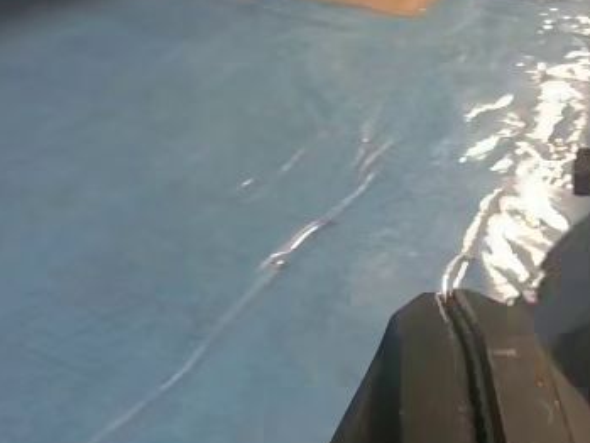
distance the spot at pixel (x=251, y=267) and the spot at pixel (x=543, y=406)
[A] 3.8 in
[B] 7.5 in
[C] 14.9 in
Answer:
[B] 7.5 in
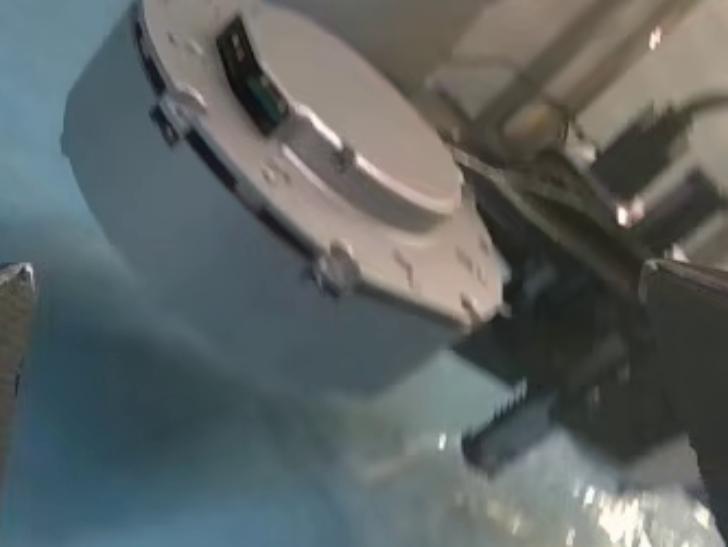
distance the spot at pixel (x=676, y=230) and the spot at pixel (x=149, y=86)
[A] 26.9 in
[B] 10.8 in
[C] 17.0 in
[D] 6.8 in
Answer:
[D] 6.8 in
